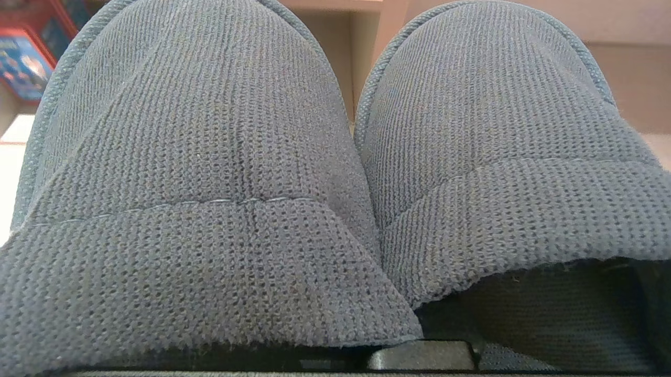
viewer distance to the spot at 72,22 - 733 mm
